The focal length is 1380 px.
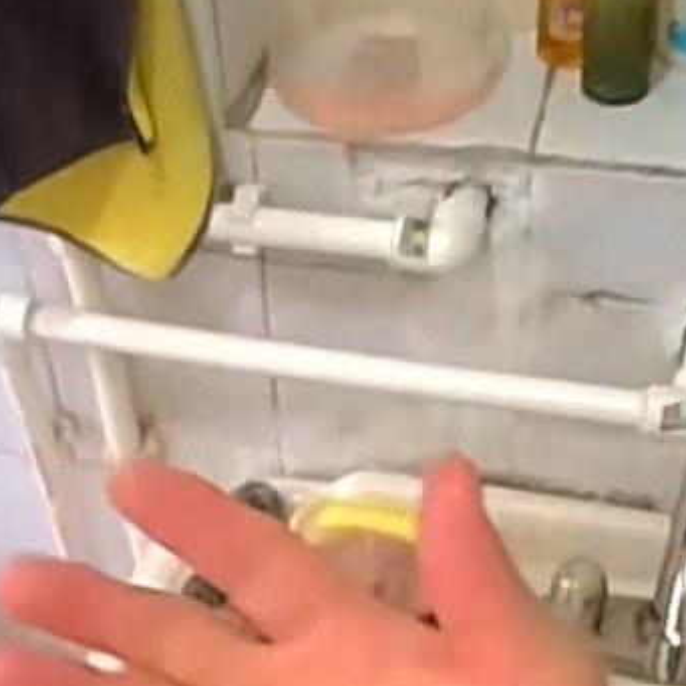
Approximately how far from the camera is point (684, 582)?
0.610 meters

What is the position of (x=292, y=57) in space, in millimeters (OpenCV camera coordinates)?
(-28, -158, 781)

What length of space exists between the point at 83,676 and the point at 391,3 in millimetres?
502

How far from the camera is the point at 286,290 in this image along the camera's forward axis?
0.805 m

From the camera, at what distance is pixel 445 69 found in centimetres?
75.6

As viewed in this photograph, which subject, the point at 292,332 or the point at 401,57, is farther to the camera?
the point at 292,332

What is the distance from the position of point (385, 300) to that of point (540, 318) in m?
0.088

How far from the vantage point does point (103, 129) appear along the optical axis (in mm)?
711

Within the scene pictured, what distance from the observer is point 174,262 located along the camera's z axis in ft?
2.491

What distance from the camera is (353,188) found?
2.472 feet

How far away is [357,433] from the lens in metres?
0.903

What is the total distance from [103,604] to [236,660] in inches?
1.43

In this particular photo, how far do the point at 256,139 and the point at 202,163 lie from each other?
33 mm

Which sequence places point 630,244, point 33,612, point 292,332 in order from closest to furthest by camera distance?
point 33,612, point 630,244, point 292,332

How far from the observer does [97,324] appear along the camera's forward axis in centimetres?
79.9

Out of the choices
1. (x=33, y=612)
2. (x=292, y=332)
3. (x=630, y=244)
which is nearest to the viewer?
(x=33, y=612)

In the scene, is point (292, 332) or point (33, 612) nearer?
point (33, 612)

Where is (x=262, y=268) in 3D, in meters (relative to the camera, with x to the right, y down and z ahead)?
(-0.046, -0.043, 0.804)

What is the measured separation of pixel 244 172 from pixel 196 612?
0.439 meters

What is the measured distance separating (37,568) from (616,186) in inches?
18.28

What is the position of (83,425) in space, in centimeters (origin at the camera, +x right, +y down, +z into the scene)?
(-17.3, 5.5, 92.9)

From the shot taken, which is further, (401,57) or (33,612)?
(401,57)

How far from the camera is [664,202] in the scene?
0.716 m
